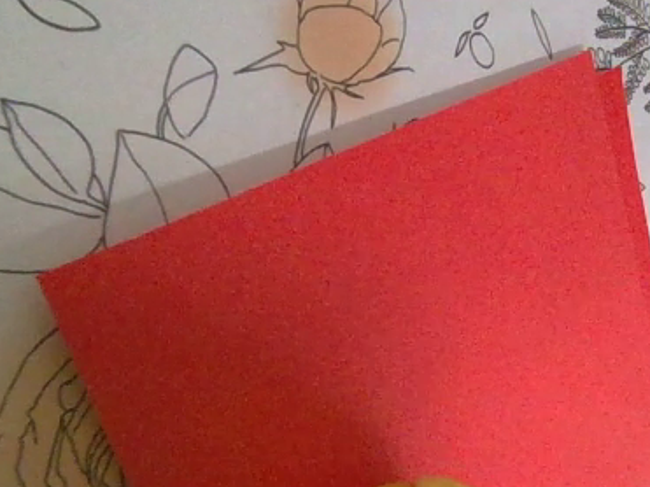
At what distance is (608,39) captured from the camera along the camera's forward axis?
0.12 meters

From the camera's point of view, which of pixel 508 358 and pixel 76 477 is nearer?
pixel 76 477

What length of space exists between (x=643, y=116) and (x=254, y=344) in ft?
0.29

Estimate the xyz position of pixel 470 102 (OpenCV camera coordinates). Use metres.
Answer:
(0.022, -0.021, 0.100)

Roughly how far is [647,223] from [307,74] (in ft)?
0.25

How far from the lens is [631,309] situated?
120 mm

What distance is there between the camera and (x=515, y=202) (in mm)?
104

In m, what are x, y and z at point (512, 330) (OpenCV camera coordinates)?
(0.029, 0.013, 0.103)

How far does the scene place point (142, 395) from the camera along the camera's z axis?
0.249 ft

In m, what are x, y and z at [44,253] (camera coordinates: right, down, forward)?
(-0.028, 0.001, 0.071)

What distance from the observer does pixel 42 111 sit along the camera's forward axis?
0.07 metres

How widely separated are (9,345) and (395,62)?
0.193 feet

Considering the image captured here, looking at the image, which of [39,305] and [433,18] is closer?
[39,305]

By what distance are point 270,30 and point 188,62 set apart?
1.2 cm

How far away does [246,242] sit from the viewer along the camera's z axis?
0.08 metres

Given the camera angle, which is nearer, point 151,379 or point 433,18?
point 151,379

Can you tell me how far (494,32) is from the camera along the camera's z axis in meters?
0.10

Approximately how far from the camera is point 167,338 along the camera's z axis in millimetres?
77

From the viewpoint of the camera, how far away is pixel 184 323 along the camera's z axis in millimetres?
78

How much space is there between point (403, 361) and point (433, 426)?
1.1 cm
